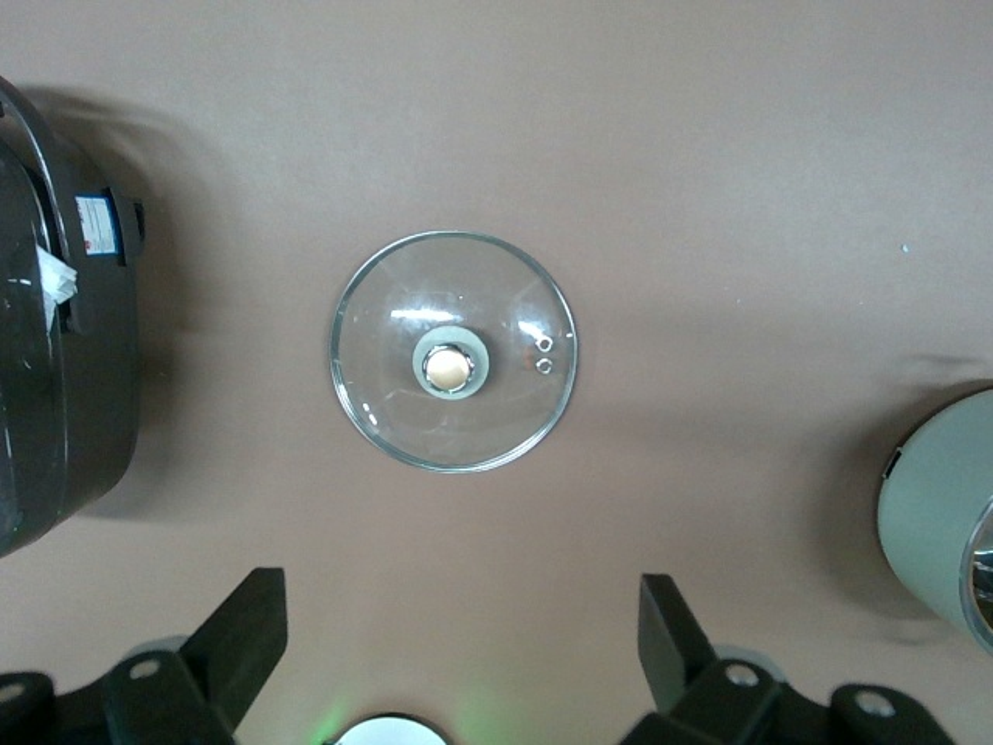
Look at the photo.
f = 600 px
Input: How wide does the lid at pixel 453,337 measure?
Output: The breadth of the lid at pixel 453,337 is about 239 mm.
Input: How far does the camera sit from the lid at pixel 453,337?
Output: In this image, the depth of the lid at pixel 453,337 is roughly 545 mm.
